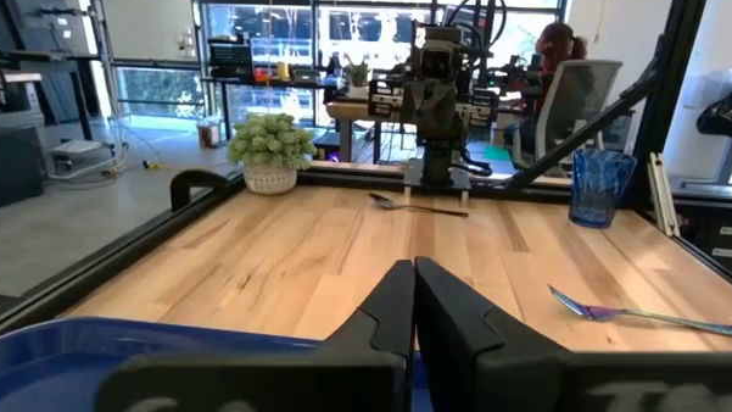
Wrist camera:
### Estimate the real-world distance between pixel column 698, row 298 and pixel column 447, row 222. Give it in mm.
321

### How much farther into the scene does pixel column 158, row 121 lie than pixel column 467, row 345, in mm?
3955

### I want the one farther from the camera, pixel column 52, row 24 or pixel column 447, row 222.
pixel column 52, row 24

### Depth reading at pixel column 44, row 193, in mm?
2576

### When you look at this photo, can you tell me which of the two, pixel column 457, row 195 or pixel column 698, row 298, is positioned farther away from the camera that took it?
pixel column 457, row 195

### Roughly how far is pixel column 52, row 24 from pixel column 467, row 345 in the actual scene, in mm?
4297

